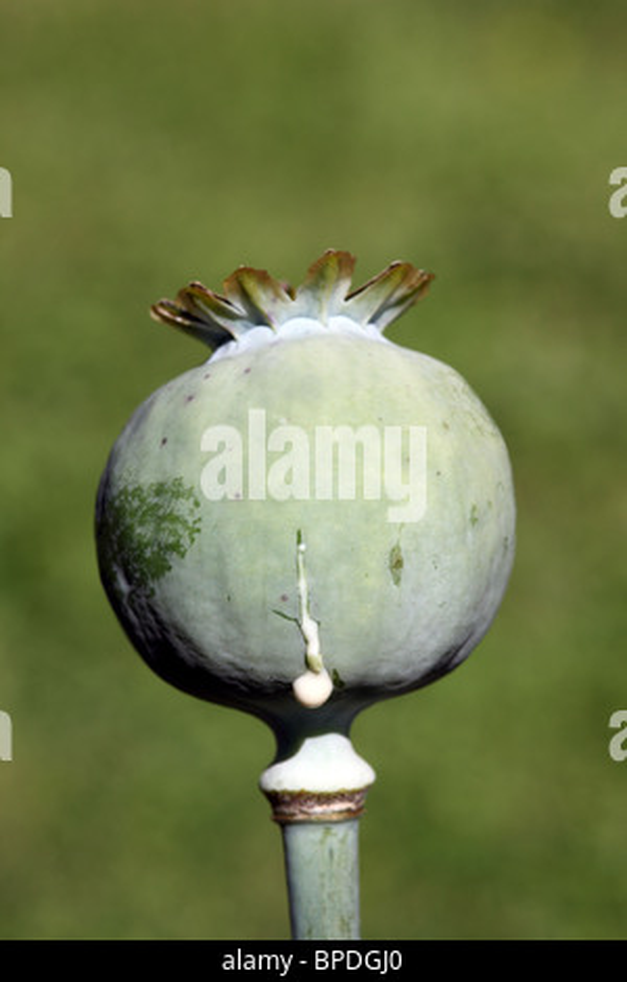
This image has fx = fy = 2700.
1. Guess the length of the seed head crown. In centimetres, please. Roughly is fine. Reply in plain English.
Best guess, 3 centimetres.
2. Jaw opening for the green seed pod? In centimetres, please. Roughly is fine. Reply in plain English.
Looks like 5 centimetres.
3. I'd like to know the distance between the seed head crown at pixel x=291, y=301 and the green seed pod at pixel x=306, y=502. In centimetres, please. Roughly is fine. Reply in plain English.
Roughly 3 centimetres in a straight line.
